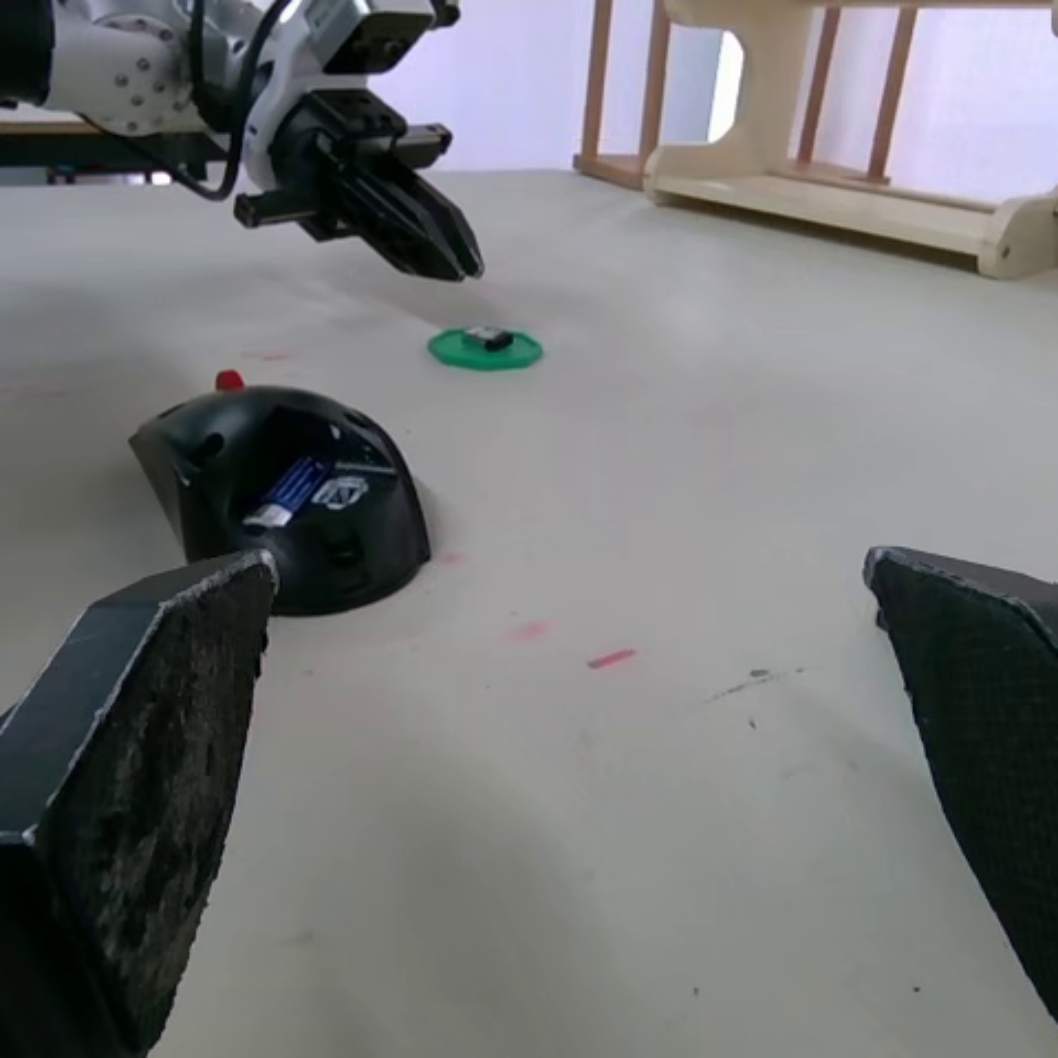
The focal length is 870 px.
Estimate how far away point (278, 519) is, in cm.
20.1
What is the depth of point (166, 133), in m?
0.42
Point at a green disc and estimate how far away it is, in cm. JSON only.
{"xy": [461, 347], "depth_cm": 36.1}
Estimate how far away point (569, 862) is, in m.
0.14
